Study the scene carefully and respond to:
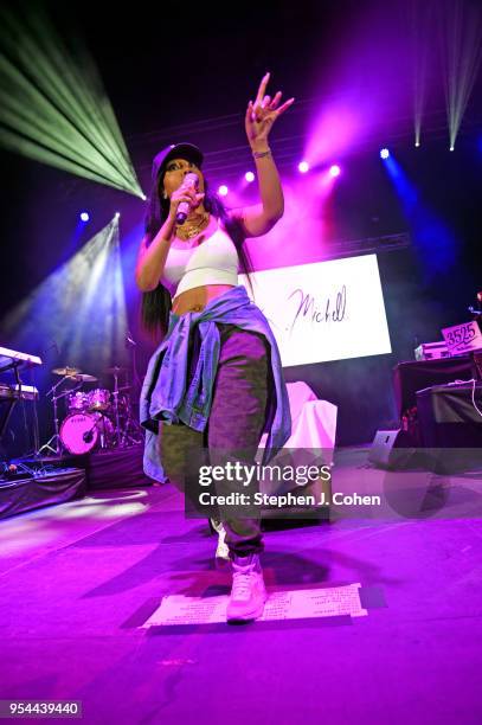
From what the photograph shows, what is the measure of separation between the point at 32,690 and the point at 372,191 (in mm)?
9087

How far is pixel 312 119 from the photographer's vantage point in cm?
721

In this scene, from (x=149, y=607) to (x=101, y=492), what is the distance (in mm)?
4638

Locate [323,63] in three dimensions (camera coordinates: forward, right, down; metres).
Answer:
(6.21, 1.08, -3.88)

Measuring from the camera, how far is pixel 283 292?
848 centimetres

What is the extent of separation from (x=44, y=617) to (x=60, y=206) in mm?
7702

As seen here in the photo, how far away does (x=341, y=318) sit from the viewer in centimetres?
839

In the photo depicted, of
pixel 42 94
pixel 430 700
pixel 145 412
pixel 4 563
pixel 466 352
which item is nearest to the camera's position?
pixel 430 700

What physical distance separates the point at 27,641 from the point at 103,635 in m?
0.23

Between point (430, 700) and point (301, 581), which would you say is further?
point (301, 581)

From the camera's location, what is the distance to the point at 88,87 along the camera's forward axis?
235 inches

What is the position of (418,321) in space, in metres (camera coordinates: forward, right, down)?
(9.06, 3.37, -0.77)

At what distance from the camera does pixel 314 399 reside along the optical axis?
10.1ft

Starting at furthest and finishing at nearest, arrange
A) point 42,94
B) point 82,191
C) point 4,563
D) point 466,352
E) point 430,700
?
point 82,191 → point 42,94 → point 466,352 → point 4,563 → point 430,700

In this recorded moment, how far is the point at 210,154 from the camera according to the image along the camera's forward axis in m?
7.80

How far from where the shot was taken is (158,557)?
2334 mm

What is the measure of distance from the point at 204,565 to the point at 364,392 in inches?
296

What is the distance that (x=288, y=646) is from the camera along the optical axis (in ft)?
3.92

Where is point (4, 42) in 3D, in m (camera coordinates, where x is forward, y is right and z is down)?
(4.89, -2.43, -3.28)

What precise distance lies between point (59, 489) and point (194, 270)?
4.14 meters

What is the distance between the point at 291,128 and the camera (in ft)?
24.3

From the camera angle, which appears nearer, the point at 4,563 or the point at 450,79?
the point at 4,563

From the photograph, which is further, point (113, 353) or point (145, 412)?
point (113, 353)
